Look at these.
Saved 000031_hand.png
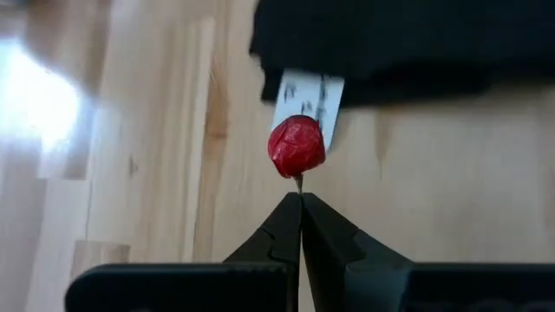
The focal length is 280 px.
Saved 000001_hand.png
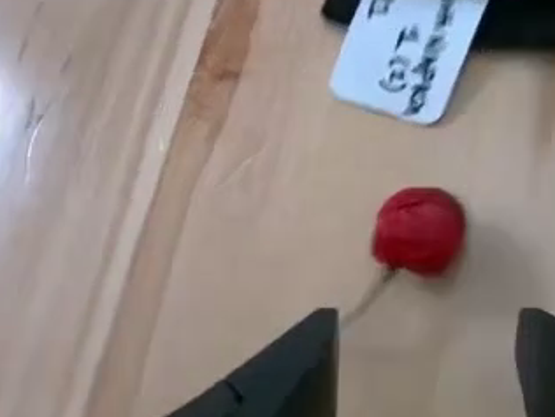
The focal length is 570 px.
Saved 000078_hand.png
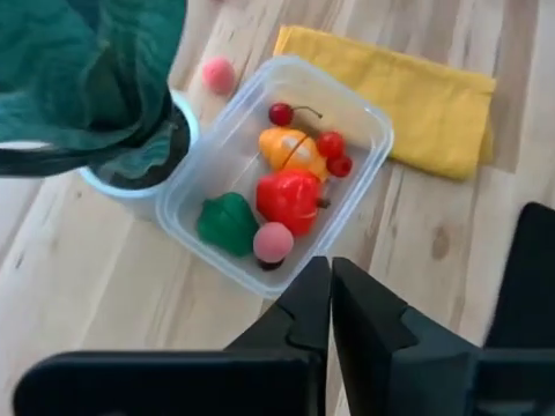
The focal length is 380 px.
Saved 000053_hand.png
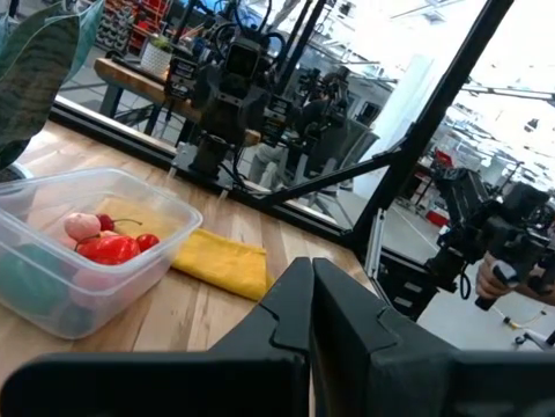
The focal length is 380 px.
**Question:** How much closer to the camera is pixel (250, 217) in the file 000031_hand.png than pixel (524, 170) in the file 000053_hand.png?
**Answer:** 3908 mm

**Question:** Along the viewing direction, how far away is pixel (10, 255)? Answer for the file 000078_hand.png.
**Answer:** approximately 338 mm

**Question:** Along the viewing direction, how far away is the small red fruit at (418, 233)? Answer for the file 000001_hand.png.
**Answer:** approximately 128 mm

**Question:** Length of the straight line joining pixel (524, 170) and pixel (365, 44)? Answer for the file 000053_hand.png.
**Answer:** approximately 2238 mm

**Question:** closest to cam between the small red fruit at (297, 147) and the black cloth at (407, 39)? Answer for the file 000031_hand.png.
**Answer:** the small red fruit

